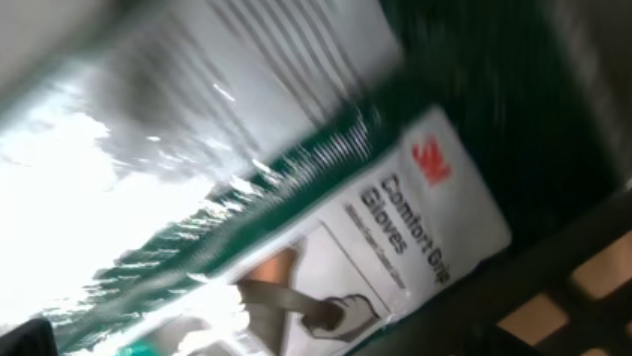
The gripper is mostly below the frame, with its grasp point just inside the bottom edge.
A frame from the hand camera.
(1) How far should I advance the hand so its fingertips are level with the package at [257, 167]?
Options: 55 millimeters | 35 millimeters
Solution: 55 millimeters
